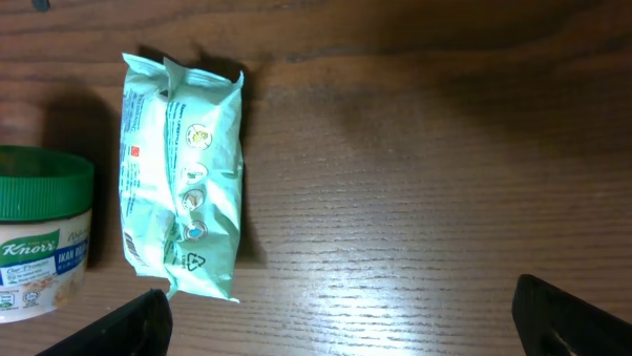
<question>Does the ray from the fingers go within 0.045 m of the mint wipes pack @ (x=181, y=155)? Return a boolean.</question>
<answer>false</answer>
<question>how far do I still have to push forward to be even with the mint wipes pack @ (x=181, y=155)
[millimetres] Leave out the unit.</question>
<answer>86</answer>
